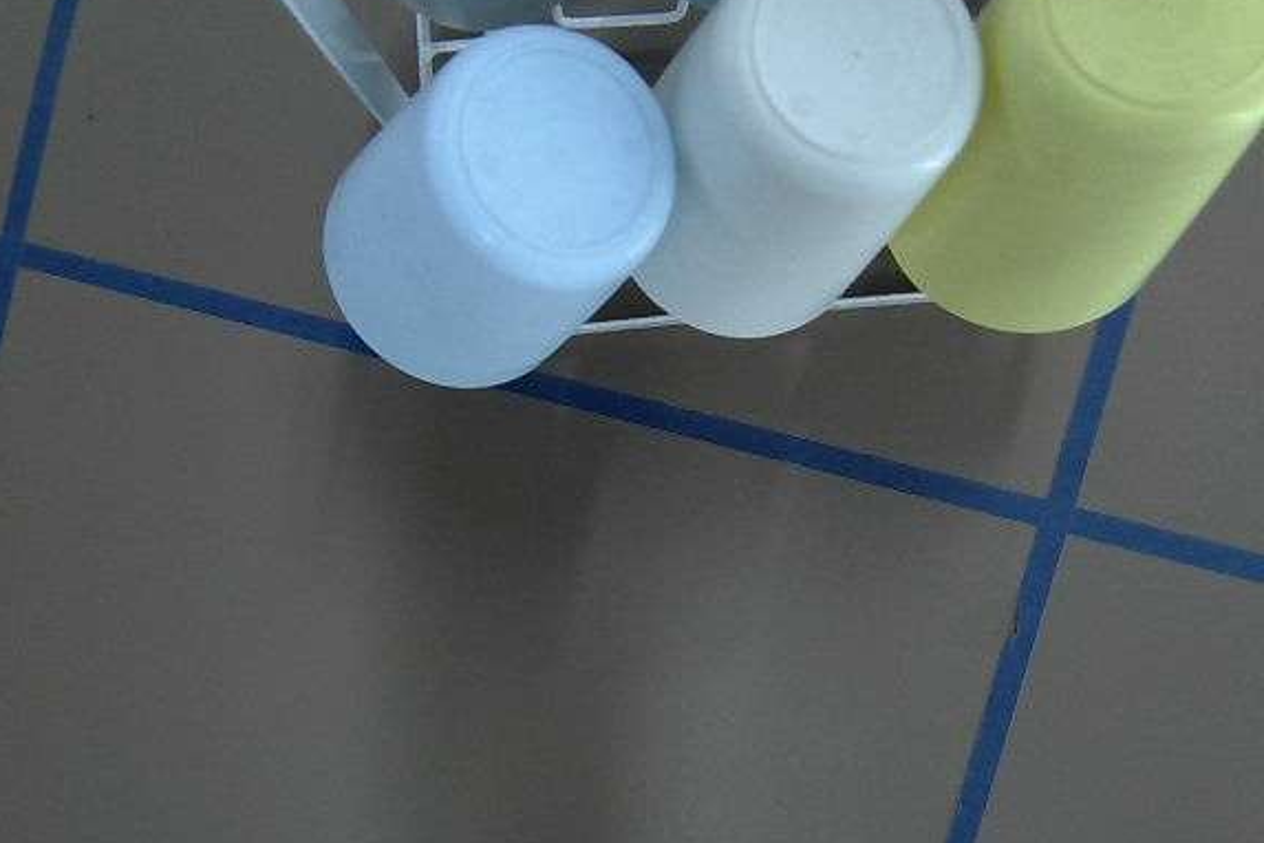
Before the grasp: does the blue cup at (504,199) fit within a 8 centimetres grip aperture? Yes.
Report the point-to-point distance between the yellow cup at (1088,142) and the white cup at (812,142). 5.6 centimetres.
